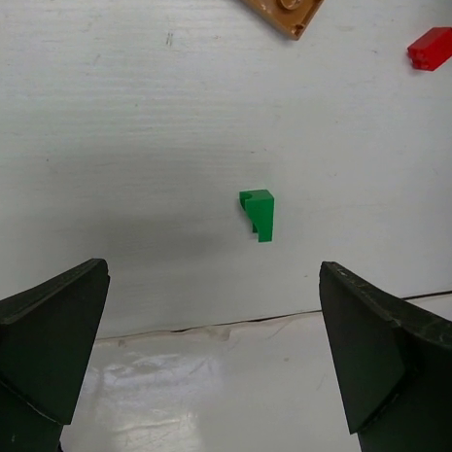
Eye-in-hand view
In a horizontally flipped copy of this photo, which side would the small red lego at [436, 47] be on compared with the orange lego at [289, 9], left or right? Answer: Left.
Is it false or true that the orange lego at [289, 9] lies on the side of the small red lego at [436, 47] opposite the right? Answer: True.
